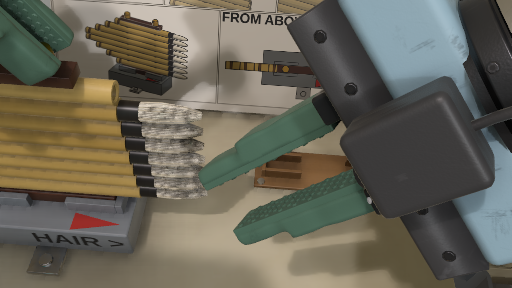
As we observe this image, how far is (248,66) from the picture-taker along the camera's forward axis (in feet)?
1.39

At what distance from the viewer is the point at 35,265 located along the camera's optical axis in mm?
337

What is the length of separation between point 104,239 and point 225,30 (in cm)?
20.8

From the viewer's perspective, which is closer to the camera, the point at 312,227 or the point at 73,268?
the point at 312,227

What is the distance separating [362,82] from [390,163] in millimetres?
32

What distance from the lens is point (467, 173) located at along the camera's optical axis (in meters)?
0.13

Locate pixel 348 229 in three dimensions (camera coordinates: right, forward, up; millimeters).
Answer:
(76, 371, -70)

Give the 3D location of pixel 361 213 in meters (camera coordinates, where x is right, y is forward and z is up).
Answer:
(0.044, 0.188, -0.029)

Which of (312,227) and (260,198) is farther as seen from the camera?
(260,198)

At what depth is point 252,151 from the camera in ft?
0.65

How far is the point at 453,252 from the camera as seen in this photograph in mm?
164

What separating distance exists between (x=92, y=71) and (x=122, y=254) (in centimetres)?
18.1

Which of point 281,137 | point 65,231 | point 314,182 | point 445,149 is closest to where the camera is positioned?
point 445,149

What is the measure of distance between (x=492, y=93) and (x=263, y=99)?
1.019 ft

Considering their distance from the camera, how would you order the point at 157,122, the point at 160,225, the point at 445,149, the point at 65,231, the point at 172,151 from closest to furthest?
the point at 445,149 → the point at 157,122 → the point at 172,151 → the point at 65,231 → the point at 160,225

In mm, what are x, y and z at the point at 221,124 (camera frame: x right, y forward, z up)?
(-33, 436, 19)

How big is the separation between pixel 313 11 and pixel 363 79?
0.093 ft

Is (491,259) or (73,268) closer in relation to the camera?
(491,259)

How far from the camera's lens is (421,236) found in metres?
0.17

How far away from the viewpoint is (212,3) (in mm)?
404

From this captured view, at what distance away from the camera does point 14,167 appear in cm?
31.3

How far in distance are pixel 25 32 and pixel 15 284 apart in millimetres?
206

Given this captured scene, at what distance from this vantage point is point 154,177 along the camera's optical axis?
1.030ft
